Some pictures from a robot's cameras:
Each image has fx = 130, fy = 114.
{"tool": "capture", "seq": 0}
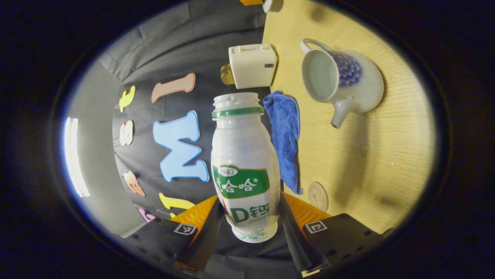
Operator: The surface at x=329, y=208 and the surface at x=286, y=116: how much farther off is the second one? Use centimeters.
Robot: 18.9 cm
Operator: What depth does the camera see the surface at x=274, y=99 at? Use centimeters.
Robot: 43.4 cm
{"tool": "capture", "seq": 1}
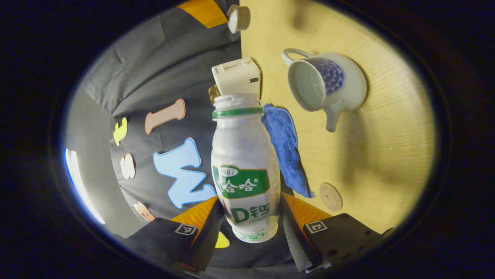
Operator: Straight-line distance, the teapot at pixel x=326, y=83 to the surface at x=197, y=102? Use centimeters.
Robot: 71.3 cm
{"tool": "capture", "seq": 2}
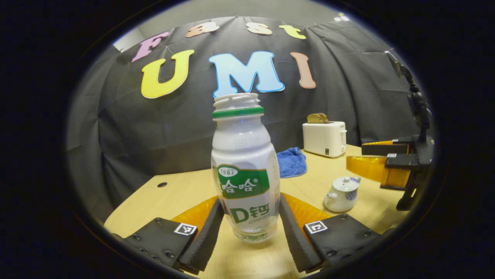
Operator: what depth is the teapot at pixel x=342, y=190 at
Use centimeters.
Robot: 18.6 cm
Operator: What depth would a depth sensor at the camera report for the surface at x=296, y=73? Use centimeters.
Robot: 65.4 cm
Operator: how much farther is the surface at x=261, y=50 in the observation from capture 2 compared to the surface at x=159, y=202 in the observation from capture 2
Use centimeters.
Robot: 25.6 cm
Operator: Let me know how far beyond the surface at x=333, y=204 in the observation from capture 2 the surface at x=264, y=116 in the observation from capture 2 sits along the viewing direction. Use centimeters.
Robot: 47.2 cm
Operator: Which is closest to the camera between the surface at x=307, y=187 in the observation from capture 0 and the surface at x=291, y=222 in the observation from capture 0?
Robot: the surface at x=291, y=222 in the observation from capture 0
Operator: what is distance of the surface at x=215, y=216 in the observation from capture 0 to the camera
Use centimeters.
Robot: 9.0 cm
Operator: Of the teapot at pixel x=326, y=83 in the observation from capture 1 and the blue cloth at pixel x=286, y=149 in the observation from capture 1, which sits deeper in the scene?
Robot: the blue cloth
